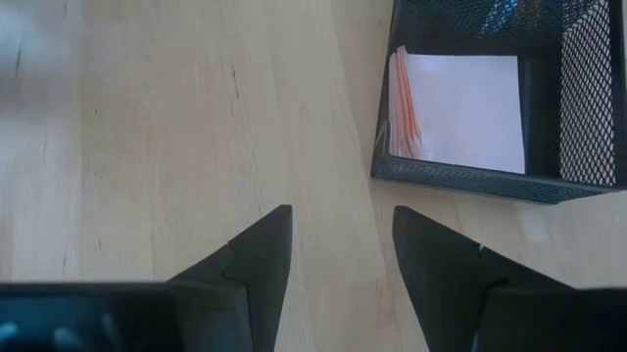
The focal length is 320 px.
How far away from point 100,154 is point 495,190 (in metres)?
0.254

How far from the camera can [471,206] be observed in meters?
0.191

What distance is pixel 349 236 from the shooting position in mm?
195

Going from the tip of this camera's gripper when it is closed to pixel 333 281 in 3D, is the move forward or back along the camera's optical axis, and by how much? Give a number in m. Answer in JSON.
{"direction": "forward", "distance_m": 0.080}

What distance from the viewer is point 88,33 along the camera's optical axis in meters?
0.243

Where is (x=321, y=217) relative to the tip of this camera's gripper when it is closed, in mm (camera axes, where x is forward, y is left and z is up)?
(90, 4, -7)

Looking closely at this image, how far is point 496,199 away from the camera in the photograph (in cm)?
19.1

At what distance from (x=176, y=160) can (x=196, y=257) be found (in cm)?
6.8

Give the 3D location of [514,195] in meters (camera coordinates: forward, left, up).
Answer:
(0.178, -0.115, -0.011)

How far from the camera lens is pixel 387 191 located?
7.84 inches

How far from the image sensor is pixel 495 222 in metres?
0.188

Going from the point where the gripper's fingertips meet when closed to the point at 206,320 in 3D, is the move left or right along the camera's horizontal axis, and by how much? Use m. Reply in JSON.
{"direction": "left", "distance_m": 0.026}

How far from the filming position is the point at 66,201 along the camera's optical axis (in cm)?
21.4

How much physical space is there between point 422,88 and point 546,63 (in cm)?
7.8

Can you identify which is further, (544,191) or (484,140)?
(484,140)

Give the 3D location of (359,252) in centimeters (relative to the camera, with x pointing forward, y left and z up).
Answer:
(19.2, -2.8, -4.6)

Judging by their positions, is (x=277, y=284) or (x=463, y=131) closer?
(x=277, y=284)

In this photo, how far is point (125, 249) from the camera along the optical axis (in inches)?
8.00

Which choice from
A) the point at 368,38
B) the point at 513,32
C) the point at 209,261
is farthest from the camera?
the point at 368,38

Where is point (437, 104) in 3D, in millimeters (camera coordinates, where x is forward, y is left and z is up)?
(200, -80, 46)

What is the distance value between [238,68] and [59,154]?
14.1 cm

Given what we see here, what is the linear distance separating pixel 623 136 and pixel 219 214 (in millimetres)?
216

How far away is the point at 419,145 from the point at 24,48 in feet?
1.007

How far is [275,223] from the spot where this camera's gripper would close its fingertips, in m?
0.028

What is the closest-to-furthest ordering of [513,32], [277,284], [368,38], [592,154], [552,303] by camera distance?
[552,303] → [277,284] → [592,154] → [513,32] → [368,38]

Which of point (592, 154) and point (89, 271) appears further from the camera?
point (89, 271)

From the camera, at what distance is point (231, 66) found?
0.752ft
